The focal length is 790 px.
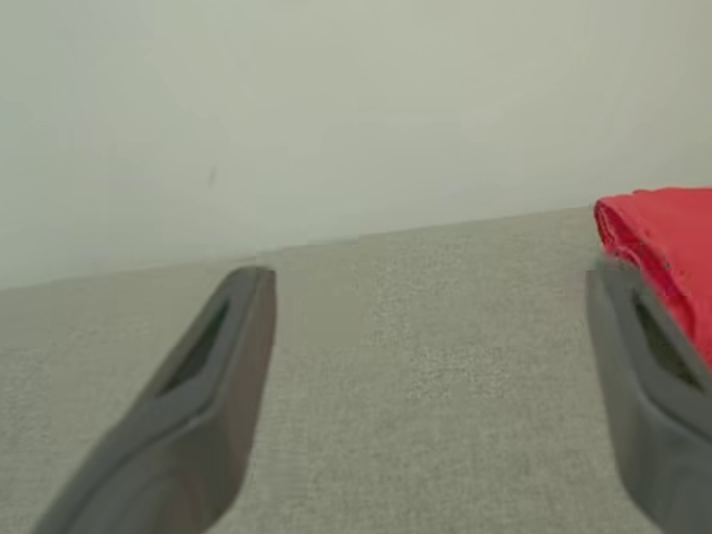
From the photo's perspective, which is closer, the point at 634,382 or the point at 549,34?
the point at 634,382

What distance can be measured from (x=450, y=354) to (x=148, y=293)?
0.195 meters

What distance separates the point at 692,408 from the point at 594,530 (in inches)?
7.44

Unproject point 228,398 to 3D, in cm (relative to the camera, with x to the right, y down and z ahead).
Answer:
(-1.4, 1.4, 9.1)

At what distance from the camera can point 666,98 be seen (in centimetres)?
57.2

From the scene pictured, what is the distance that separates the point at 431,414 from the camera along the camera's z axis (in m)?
0.312

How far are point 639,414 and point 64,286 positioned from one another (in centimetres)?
45.1

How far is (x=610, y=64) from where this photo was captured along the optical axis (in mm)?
563

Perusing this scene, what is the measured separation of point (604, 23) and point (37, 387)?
0.433 meters

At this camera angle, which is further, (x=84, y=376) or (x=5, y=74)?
(x=5, y=74)

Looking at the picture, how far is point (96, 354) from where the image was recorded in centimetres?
40.2

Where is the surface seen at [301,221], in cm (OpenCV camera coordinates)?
(-4.2, -3.7, 64.4)

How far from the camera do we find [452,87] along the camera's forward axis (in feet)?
1.908

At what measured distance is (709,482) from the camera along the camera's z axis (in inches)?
2.91

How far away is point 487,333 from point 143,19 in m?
0.369

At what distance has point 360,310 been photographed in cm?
39.2

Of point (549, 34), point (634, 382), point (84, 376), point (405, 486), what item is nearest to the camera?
point (634, 382)

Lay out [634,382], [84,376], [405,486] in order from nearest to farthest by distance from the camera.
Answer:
1. [634,382]
2. [405,486]
3. [84,376]

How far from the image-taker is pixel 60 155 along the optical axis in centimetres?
63.0

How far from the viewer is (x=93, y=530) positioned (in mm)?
74

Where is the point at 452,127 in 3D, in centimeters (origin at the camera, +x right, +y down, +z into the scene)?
(7.4, -10.8, 59.7)

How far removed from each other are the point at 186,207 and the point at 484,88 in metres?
0.253

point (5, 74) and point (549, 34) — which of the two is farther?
point (5, 74)
